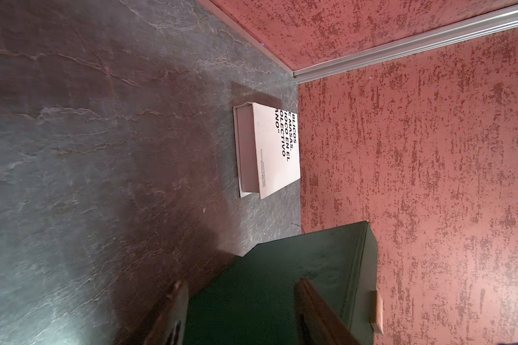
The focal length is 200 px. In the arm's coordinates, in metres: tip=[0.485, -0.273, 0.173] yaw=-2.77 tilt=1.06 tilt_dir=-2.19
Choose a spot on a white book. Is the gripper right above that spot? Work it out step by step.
White book: pixel (266, 138)
Where the gripper would land: (98, 237)
Gap right in the picture ≈ 0.253 m
Gap up in the picture ≈ 0.125 m
Picture right, in the arm's axes = (cos(yaw), sin(yaw)) = (cos(-2.77), sin(-2.77)) = (-0.932, -0.363)
Picture up, in the arm's axes = (-sin(yaw), cos(yaw)) = (0.363, -0.932)
Move = gap right * picture right + gap up * picture up = 0.253 * (-0.932, -0.363) + 0.125 * (0.363, -0.932) = (-0.190, -0.208) m
Target = tip + move = (0.485, -0.273) + (-0.190, -0.208) = (0.295, -0.481) m
Length of the move = sqrt((-0.190)^2 + (-0.208)^2) = 0.282 m
Lined up (within 0.02 m)? 0.282 >= 0.02, so no
